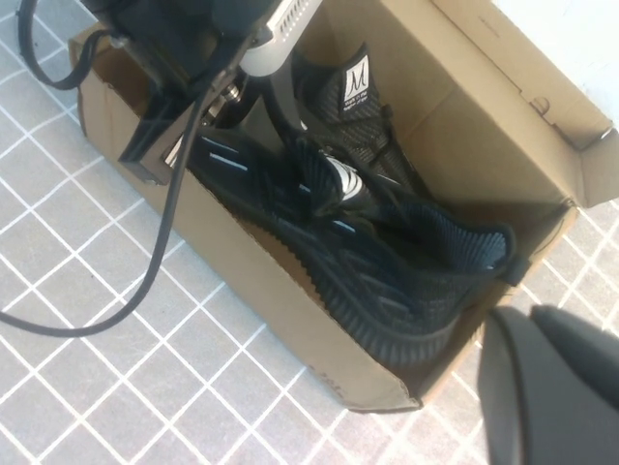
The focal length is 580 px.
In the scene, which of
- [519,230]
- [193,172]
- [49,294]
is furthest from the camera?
[519,230]

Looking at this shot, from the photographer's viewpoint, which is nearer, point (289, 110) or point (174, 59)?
point (174, 59)

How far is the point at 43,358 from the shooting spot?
0.424 m

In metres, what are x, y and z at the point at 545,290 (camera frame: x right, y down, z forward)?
(0.237, 0.050, 0.570)

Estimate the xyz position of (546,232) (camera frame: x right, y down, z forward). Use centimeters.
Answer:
(18.0, -0.5, 42.9)

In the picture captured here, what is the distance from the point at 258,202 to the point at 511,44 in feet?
1.195

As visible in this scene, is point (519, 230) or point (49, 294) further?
point (519, 230)

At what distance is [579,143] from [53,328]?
1.673 feet

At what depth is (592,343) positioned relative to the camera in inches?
3.77

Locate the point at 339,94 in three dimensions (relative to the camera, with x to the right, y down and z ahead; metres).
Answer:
(0.028, -0.105, 0.422)

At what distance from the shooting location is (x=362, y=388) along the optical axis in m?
0.406

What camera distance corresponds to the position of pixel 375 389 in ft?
1.272

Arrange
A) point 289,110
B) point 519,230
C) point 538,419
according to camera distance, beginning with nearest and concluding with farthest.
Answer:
point 538,419, point 289,110, point 519,230

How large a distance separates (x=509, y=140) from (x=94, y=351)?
1.150ft

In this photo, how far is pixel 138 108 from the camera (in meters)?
0.393

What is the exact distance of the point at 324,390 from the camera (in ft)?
1.554

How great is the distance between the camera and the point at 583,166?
1.752 ft

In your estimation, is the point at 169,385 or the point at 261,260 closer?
the point at 261,260

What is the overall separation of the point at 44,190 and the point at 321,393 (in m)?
0.272

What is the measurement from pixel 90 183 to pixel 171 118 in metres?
0.229

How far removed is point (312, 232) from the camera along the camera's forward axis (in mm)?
340

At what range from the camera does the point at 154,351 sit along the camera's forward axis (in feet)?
1.465

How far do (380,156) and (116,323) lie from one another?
0.243 m
